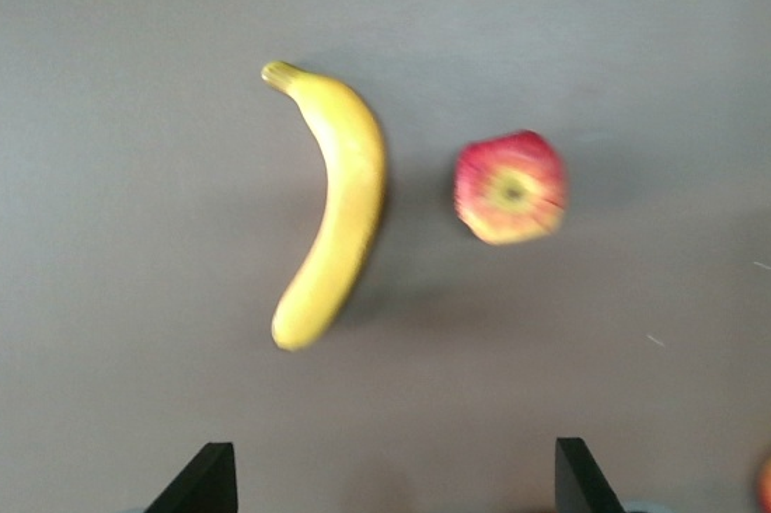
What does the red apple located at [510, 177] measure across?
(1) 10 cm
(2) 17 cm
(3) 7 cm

(3)

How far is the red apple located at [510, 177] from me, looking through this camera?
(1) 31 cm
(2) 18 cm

(1)

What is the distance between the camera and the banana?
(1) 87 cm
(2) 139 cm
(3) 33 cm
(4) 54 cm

(3)

